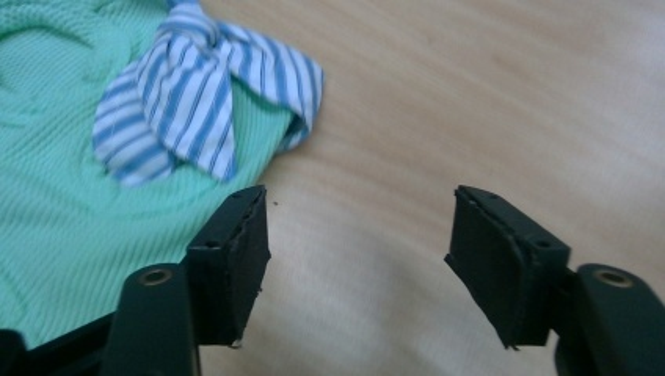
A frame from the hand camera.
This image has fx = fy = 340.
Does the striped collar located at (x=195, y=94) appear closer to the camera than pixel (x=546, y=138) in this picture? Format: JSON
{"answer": true}
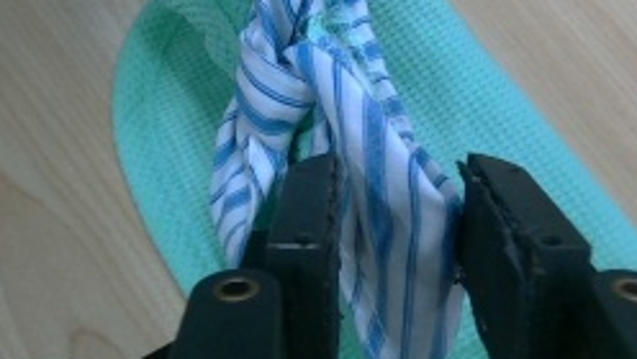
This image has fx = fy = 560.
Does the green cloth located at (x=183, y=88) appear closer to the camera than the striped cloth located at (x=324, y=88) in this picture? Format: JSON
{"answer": false}
